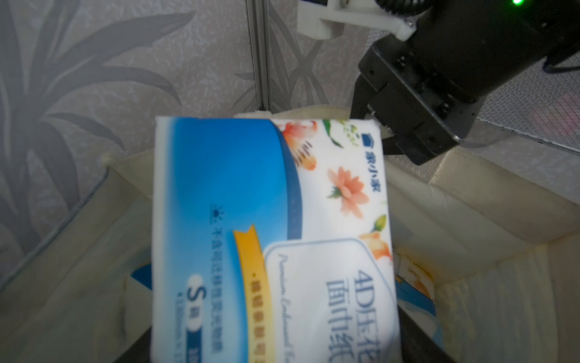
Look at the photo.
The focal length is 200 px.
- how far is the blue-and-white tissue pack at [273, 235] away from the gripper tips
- 51 millimetres
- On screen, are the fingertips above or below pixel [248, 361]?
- above
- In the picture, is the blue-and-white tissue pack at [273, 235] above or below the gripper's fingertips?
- above
